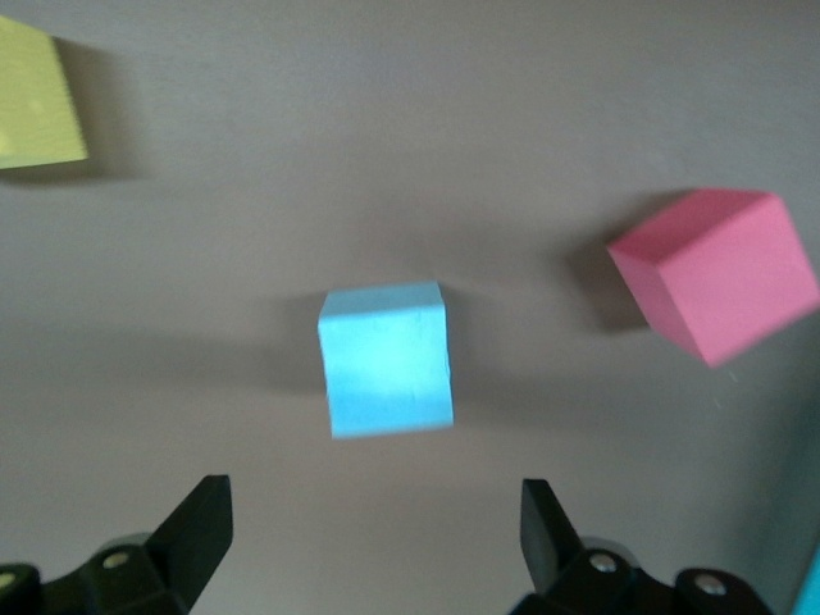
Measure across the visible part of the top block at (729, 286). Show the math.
True size ≈ 8.5 cm
Edge pixels: (679, 200), (759, 338)
Size in the image = √((759 - 679)² + (338 - 200)²) = 160 px
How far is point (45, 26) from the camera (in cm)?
24.4
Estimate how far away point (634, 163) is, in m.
0.269
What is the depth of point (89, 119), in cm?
25.6
